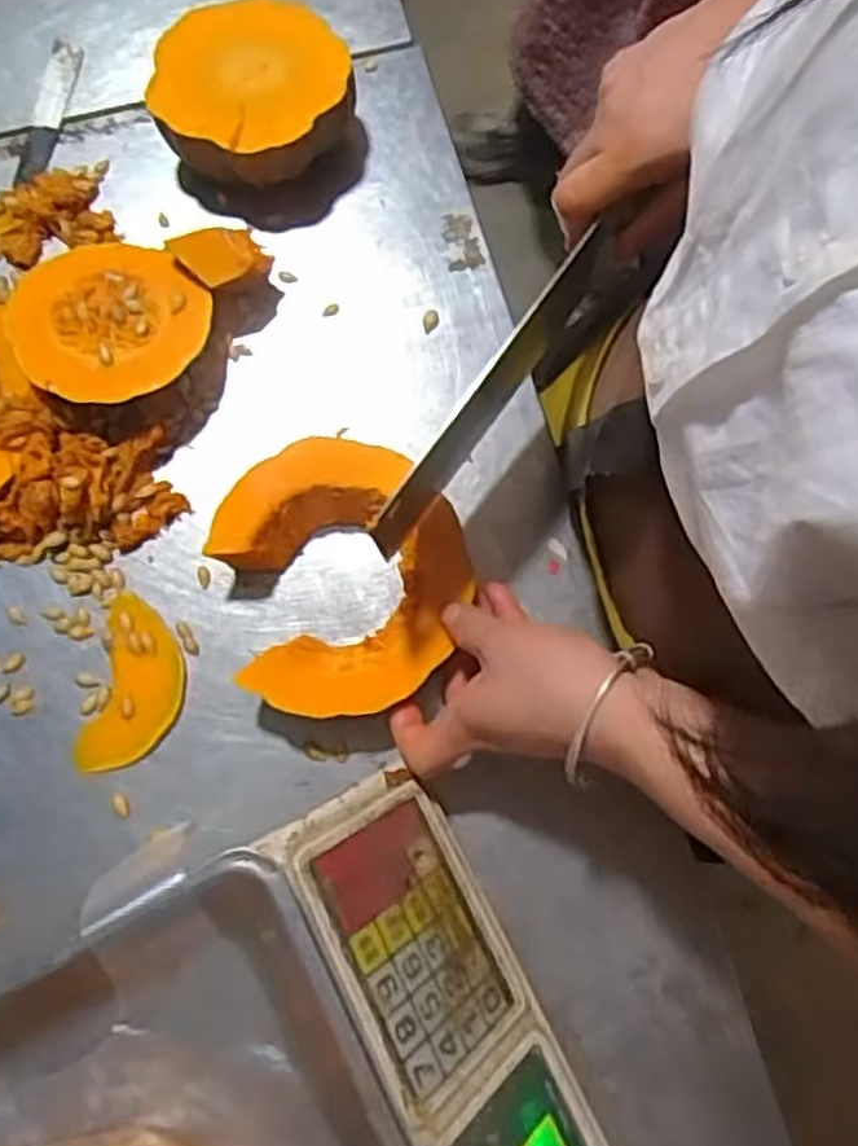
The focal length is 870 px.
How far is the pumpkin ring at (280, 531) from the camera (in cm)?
46.3
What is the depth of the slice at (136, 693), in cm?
46.3
